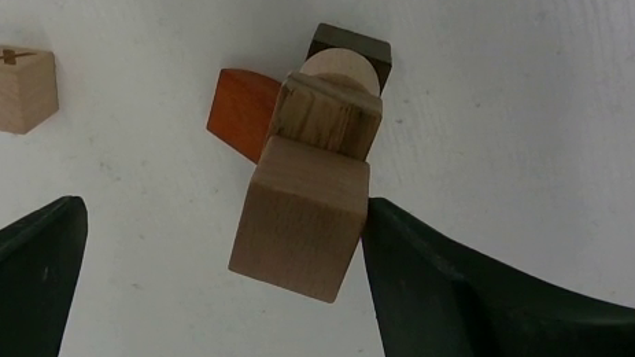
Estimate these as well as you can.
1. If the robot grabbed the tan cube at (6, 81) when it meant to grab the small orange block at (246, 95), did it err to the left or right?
left
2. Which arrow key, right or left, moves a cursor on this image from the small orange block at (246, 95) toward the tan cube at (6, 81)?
left
